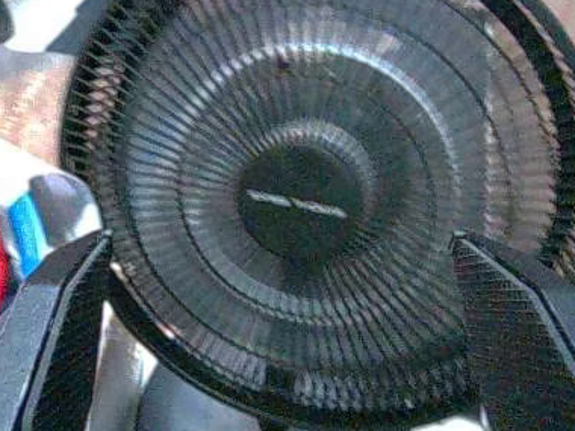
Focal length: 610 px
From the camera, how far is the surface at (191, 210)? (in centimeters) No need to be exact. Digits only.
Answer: 40
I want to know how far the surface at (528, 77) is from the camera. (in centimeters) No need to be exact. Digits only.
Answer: 33
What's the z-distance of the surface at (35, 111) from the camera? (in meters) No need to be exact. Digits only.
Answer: 1.03
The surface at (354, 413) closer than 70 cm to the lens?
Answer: Yes.
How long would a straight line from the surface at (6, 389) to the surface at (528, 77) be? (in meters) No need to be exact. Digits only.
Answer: 0.32
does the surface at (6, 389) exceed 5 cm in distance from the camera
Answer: Yes.
